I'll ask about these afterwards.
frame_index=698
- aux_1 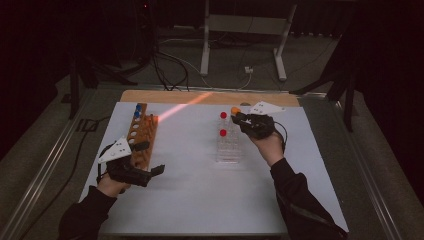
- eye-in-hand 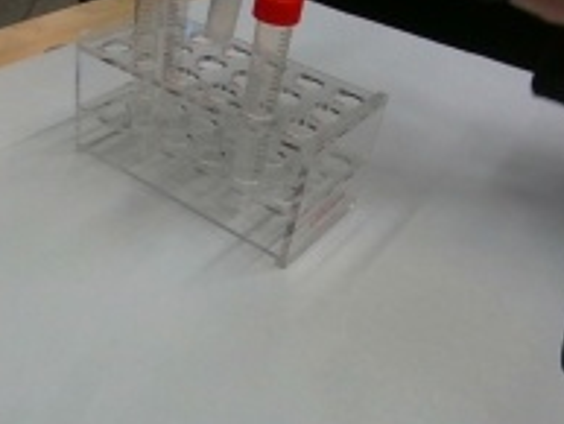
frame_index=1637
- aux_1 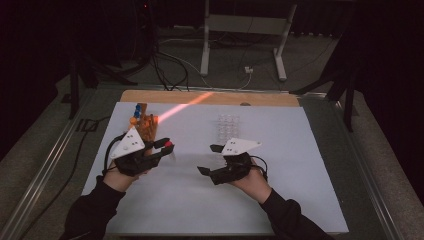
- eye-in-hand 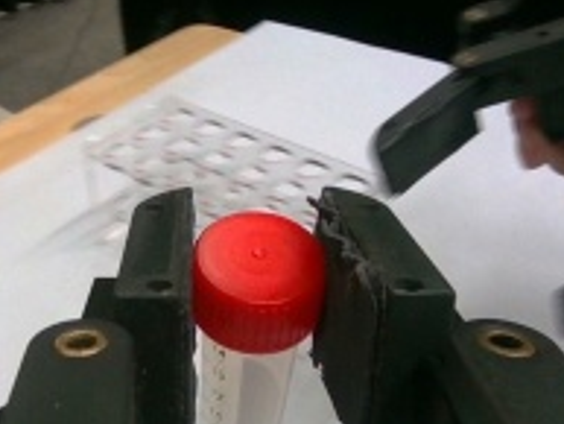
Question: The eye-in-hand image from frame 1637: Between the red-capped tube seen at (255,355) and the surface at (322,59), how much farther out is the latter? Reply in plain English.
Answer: 525 mm more distance.

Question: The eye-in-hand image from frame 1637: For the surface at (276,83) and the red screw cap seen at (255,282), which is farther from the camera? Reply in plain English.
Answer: My answer is the surface at (276,83).

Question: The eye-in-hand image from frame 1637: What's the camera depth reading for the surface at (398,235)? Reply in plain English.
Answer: Depth: 91 mm.

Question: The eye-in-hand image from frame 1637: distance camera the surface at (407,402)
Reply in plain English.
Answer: It's about 80 mm away.

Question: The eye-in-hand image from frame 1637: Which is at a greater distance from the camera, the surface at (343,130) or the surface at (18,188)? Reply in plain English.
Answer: The surface at (343,130) is farther.

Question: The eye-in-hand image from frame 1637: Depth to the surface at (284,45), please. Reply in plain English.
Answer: Estimated at 648 mm.

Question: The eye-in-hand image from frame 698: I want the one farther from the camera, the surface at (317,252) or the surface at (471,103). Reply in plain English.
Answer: The farther one is the surface at (471,103).

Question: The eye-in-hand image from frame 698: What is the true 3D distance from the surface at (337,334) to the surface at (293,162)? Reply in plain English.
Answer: Somewhere around 82 mm.

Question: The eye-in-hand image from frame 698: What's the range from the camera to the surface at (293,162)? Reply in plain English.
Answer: Looks like 298 mm.

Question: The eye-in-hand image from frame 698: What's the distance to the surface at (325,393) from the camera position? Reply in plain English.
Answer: I'd say 269 mm.

